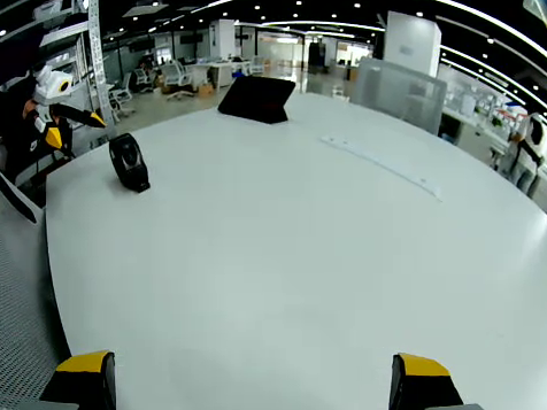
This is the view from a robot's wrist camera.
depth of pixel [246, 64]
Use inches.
176
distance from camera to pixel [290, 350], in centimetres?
18
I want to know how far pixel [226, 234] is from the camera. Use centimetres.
28
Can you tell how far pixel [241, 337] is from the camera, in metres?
0.18
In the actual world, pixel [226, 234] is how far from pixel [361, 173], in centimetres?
27
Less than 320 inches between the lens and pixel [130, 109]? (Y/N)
Y
